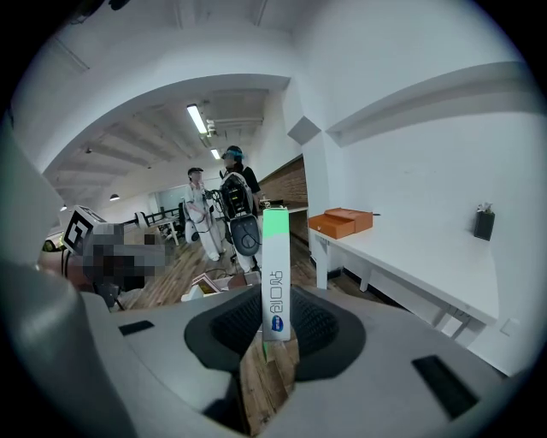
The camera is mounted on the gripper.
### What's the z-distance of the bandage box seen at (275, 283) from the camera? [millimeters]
99 mm.

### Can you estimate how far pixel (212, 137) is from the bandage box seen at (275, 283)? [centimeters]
464.0 cm.

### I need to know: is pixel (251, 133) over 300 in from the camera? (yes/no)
No.

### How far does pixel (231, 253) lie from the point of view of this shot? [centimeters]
251.2 cm.

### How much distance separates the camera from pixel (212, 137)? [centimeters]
341.8 cm.

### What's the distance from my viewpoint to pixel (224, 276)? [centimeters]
176.0 cm.

